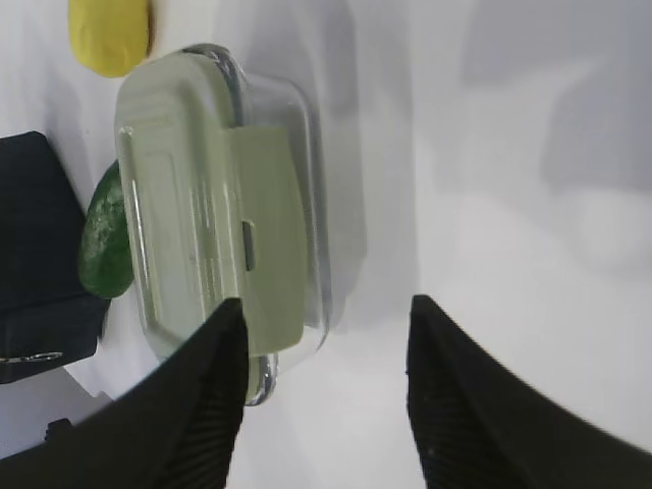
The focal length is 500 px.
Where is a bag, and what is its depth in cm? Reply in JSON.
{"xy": [36, 246], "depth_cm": 44.3}
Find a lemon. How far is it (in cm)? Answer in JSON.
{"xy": [110, 35], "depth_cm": 29.8}
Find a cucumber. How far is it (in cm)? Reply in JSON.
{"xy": [105, 239], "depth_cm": 34.9}
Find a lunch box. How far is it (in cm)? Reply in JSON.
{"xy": [205, 204], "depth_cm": 17.9}
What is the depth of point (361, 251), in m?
0.208
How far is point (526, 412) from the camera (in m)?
0.073
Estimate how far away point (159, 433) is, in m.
0.067
